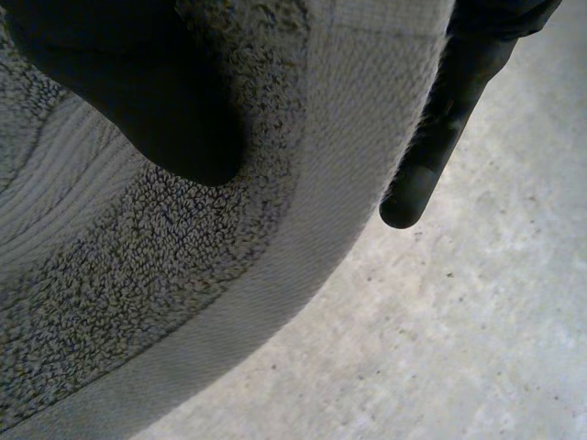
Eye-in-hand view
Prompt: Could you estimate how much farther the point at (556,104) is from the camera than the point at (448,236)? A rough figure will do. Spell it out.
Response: nineteen centimetres

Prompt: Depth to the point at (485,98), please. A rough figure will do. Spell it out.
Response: seventy-nine centimetres

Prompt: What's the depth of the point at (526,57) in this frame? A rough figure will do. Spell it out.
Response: eighty-seven centimetres

